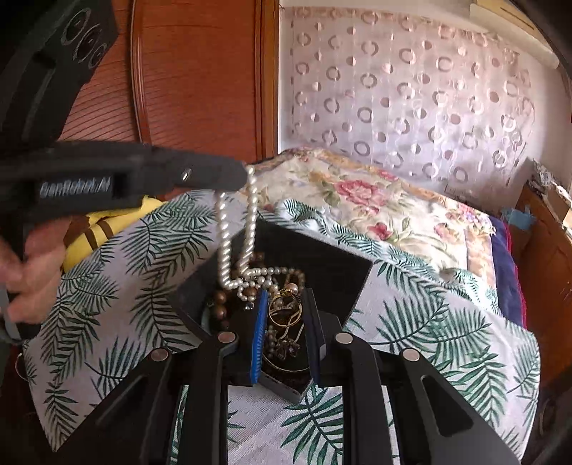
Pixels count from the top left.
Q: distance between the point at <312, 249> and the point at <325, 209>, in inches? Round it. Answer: Approx. 27 inches
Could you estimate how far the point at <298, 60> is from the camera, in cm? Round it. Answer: Approx. 157 centimetres
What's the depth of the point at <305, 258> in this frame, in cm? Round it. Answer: Approx. 22 centimetres
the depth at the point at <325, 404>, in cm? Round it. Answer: Approx. 14 centimetres
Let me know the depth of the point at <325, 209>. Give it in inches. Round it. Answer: Approx. 34 inches
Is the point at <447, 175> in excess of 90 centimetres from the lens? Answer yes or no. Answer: Yes
